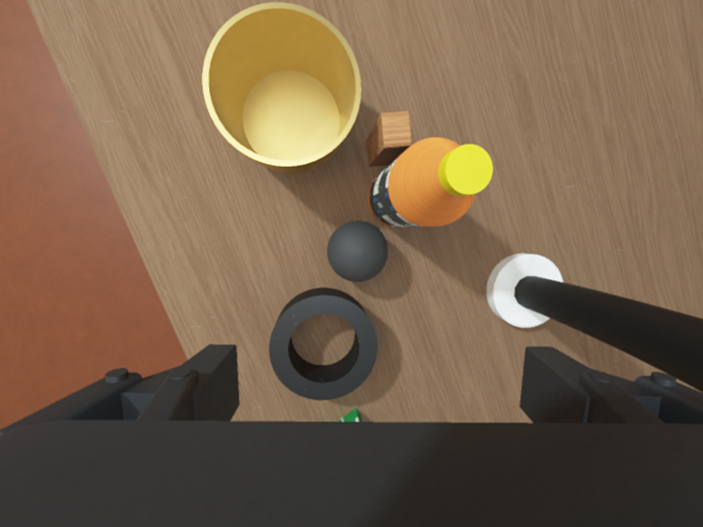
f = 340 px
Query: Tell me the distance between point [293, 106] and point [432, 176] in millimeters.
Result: About 220 millimetres.
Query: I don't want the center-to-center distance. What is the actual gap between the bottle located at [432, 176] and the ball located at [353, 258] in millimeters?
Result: About 11 millimetres.
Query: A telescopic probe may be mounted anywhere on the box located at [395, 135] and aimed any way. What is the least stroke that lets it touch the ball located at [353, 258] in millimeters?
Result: About 64 millimetres.
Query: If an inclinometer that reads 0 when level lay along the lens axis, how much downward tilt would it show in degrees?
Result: About 82°.
